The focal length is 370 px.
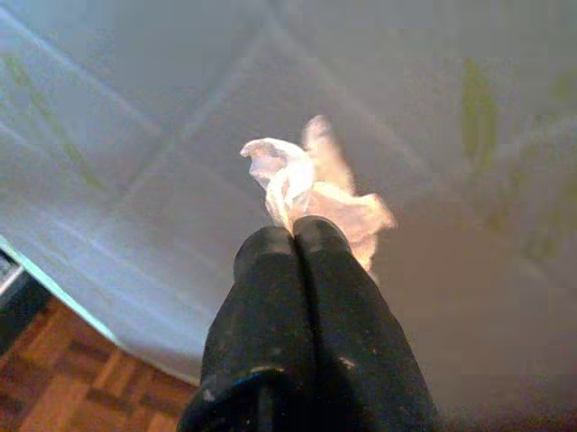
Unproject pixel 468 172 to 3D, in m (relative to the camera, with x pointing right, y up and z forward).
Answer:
(0.081, 0.019, 0.165)

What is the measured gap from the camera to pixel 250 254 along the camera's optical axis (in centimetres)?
7.7

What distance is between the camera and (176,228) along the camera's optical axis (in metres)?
0.304

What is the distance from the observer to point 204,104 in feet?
0.609

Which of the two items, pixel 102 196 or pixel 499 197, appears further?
pixel 102 196

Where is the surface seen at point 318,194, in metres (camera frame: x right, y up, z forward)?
(0.010, 0.007, 0.130)

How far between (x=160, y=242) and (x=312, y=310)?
29.6 cm

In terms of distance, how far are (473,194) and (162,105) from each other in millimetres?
167

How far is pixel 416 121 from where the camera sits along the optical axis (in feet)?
0.501

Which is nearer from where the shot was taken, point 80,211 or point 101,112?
point 101,112

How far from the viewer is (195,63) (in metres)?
0.168

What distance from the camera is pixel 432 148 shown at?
0.523ft

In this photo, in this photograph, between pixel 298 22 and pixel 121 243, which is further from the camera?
pixel 121 243

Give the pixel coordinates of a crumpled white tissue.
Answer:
[311,188]

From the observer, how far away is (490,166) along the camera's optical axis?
0.522ft

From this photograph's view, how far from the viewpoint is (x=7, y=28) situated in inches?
7.54

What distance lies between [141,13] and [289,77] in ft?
0.234

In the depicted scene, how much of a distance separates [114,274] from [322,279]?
1.402 feet
